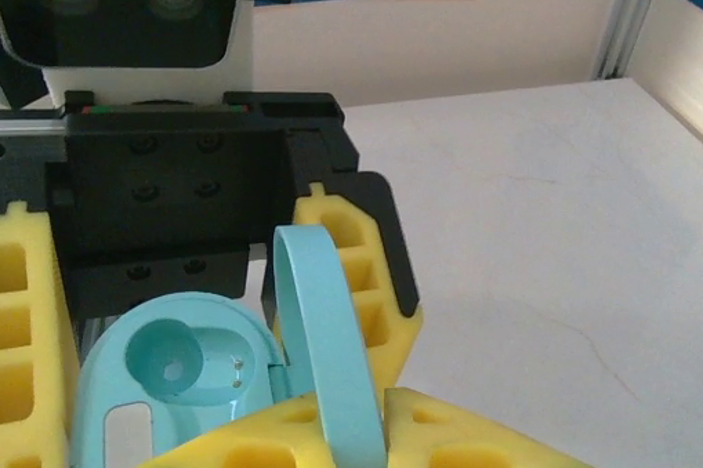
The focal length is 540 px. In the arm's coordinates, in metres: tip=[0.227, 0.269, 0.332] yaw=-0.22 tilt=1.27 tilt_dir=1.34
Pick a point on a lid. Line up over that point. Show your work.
Lid: at (328, 359)
Going straight down, the gripper lands at: (366, 414)
Offset right in the image ≈ -0.006 m
Offset up in the image ≈ -0.004 m
Image right, in the arm's axes = (cos(yaw), sin(yaw)) = (cos(-0.22), sin(-0.22)) = (0.976, -0.218)
Image up, in the arm's axes = (-sin(yaw), cos(yaw)) = (0.218, 0.976)
Move = offset right × image right + offset up × image up = -0.006 × (0.976, -0.218) + (-0.004) × (0.218, 0.976) = (-0.007, -0.003) m
Target = tip + move = (0.227, 0.269) + (-0.007, -0.003) = (0.220, 0.266) m
Length of the move = √((-0.007)² + (-0.003)²) = 0.008 m
Already lined up (within 0.02 m)? 0.008 < 0.02, so yes
